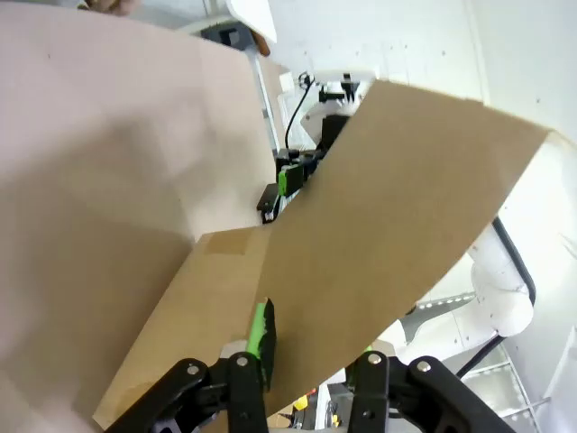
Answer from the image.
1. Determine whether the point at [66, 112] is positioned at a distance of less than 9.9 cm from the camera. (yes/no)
No.
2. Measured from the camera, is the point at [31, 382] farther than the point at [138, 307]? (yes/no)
No.
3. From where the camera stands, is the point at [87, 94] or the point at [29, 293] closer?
point at [29, 293]
